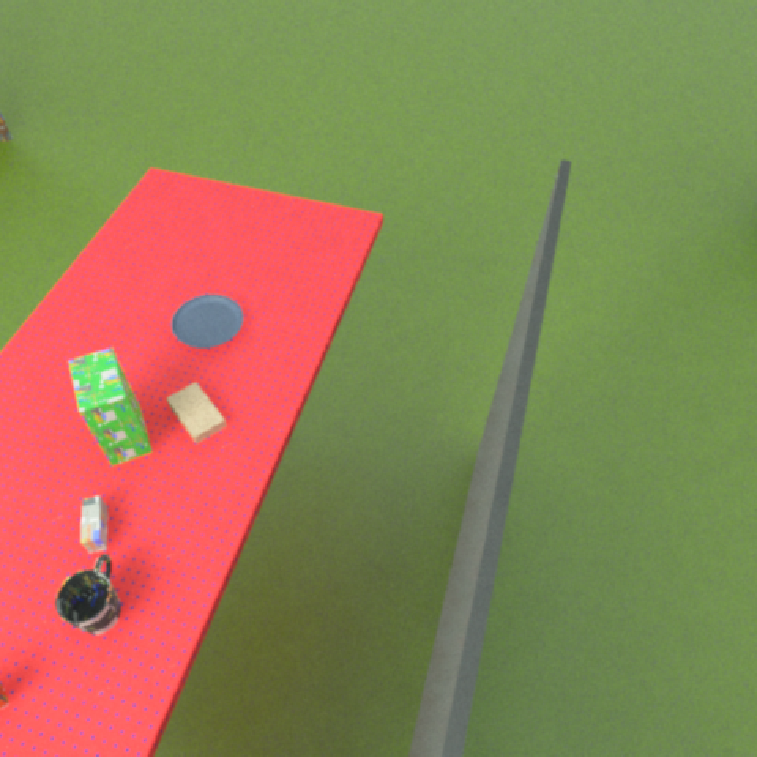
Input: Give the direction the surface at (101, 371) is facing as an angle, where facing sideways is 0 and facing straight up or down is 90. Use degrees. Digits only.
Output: 90
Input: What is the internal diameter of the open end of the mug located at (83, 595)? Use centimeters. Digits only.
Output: 7.0
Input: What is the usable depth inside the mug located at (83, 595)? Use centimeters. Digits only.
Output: 6.5
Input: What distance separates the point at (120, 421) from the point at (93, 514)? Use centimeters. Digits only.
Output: 14.5
